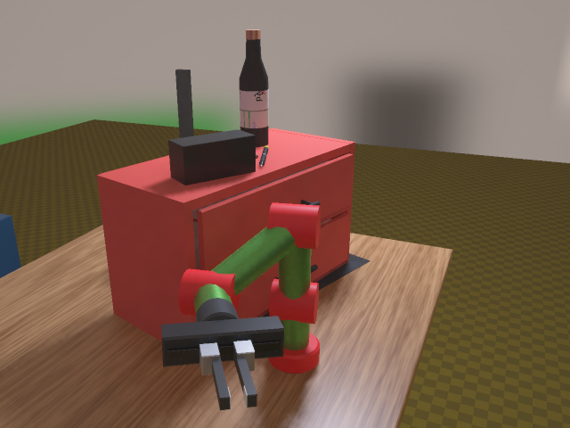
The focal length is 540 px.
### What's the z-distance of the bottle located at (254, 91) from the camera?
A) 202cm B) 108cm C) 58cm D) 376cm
B)

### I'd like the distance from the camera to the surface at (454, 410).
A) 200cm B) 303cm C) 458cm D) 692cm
A)

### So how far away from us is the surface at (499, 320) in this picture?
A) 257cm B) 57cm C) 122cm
A)

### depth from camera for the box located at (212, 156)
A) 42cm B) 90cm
B)

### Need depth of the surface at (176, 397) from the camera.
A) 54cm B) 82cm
B)

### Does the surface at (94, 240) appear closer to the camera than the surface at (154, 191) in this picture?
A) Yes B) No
B)

